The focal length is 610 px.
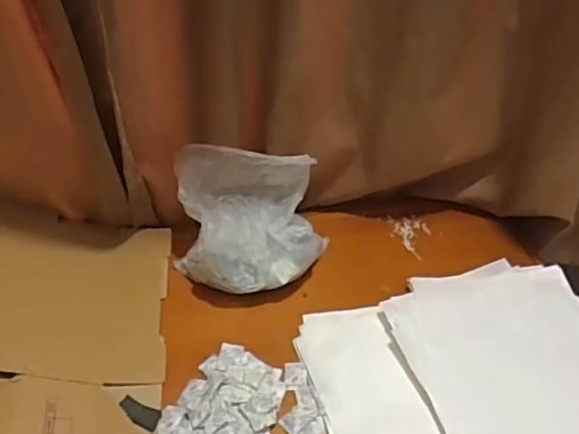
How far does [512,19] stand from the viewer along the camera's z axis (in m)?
0.785

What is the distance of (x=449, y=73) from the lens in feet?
2.621

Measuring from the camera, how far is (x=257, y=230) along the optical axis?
86.0 cm

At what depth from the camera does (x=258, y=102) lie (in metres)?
0.808

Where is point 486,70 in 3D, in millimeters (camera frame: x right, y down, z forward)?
(259, -193, 824)

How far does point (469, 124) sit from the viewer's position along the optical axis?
2.887 feet

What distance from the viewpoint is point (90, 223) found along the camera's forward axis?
91.9 centimetres

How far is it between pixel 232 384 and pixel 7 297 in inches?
12.62

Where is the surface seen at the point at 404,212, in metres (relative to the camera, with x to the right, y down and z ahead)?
(0.194, -0.007, 1.051)

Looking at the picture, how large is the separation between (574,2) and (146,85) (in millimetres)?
496

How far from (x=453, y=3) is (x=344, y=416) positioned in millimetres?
505

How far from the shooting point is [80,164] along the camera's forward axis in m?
0.813

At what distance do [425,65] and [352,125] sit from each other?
0.132 m

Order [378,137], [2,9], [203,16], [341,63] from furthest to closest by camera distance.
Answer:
[378,137], [341,63], [203,16], [2,9]

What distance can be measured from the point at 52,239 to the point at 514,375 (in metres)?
0.658

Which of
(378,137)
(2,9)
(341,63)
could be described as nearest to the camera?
(2,9)

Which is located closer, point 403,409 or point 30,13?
point 30,13

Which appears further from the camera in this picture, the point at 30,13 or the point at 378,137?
the point at 378,137

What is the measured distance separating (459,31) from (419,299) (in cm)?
35.5

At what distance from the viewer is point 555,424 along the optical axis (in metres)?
0.752

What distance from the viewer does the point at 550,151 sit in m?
0.835

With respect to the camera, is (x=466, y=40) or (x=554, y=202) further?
(x=554, y=202)

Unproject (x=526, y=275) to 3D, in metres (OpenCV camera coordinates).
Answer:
(0.340, 0.084, 0.906)
